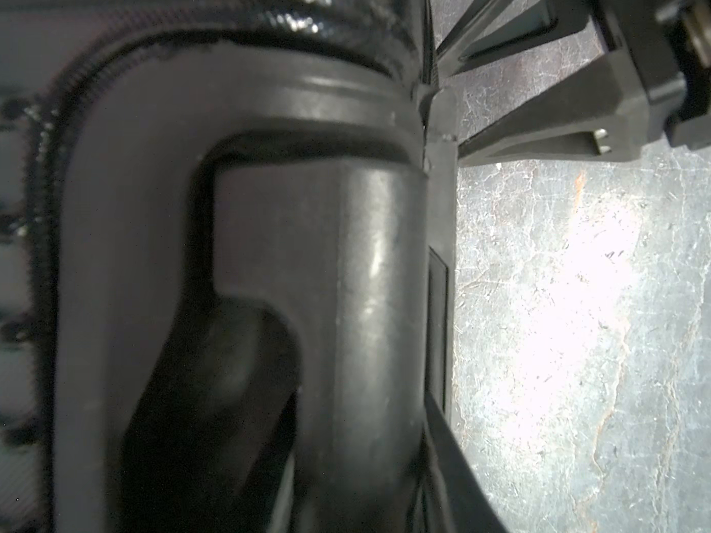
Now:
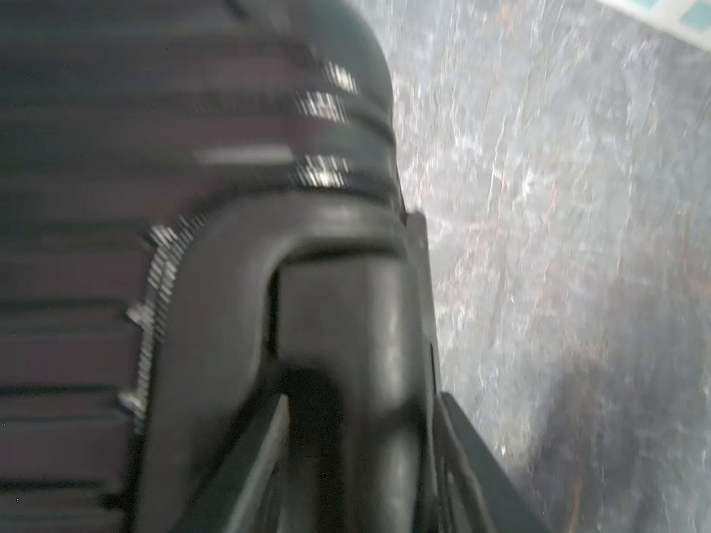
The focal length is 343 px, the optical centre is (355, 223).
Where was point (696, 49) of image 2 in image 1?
out of view
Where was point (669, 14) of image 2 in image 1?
out of view
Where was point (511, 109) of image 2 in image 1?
out of view
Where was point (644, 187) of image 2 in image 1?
out of view
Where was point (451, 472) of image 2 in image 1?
on the gripper
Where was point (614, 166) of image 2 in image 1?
out of view
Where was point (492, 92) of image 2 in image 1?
out of view
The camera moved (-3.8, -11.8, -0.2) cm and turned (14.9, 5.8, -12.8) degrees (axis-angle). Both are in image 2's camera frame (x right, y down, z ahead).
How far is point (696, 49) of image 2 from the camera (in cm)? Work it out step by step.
In image 1: out of view, so can't triangulate
Estimated depth ≈ 35.0 cm
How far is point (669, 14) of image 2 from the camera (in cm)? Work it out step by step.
In image 1: out of view, so can't triangulate
Estimated depth ≈ 36.2 cm
